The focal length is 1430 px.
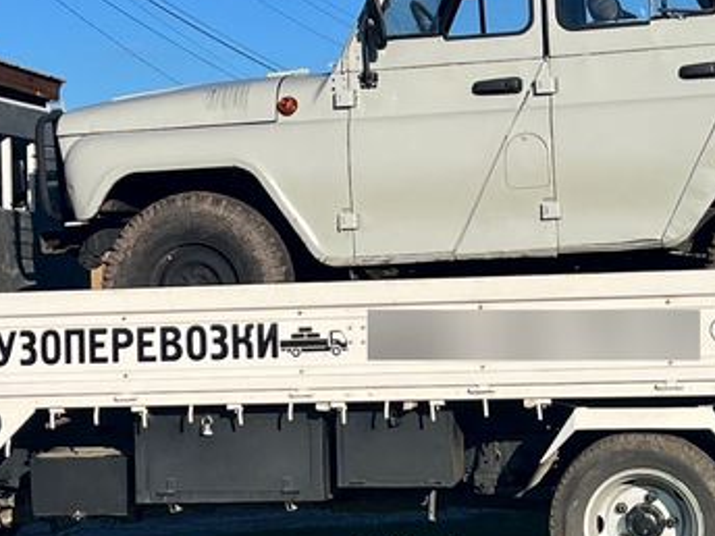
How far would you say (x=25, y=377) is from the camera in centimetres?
727

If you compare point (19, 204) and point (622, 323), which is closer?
point (622, 323)

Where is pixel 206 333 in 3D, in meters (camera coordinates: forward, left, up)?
(7.00, 0.74, -0.32)

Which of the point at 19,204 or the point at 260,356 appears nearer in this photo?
the point at 260,356

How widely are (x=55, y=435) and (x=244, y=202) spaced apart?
1605 millimetres

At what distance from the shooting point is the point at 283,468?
728cm

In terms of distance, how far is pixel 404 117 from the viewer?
23.5 feet

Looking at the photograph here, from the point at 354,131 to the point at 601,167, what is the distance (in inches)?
48.5

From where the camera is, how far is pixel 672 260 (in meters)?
7.28

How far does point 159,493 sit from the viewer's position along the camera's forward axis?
7434mm

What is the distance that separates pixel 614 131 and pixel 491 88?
0.64 metres

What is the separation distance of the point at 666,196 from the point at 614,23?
90cm

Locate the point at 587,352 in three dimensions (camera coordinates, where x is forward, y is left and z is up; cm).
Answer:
(680, -108, -39)

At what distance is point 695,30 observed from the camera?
7024 mm

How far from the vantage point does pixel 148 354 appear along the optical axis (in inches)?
280

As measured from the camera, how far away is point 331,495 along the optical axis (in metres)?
7.35

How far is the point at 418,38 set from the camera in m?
7.27

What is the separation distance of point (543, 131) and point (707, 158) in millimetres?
786

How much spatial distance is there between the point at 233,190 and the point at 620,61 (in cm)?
207

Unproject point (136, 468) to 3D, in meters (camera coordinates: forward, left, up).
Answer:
(7.45, 1.15, -1.04)
